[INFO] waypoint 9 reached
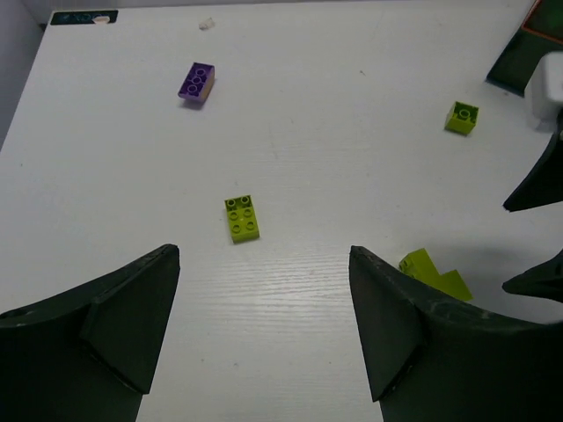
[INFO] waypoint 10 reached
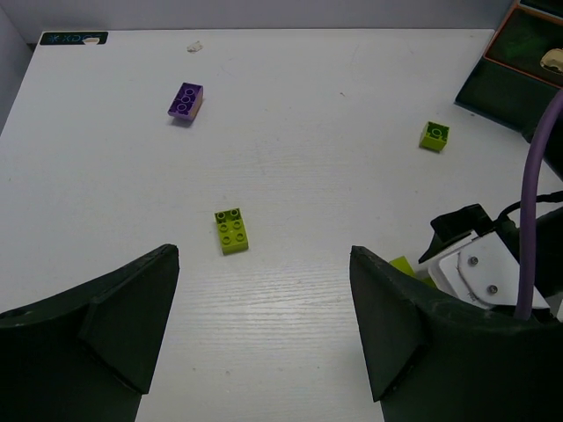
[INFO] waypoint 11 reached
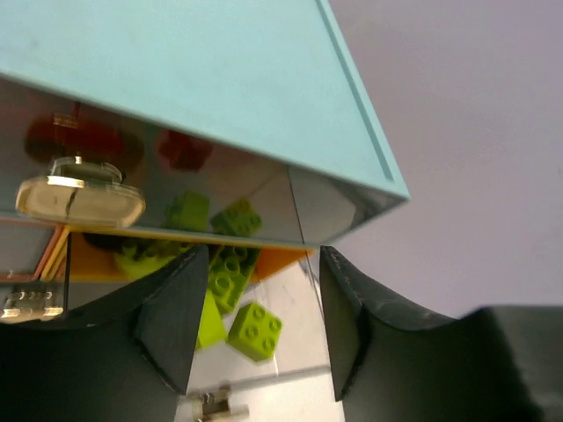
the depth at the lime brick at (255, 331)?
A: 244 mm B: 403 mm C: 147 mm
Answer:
A
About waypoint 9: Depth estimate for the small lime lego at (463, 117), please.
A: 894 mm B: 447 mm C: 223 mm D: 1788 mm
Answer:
B
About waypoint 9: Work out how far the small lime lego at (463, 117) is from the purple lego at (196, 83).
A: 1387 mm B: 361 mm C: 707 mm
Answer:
B
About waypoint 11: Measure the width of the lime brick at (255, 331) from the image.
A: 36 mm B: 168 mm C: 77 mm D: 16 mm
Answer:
A
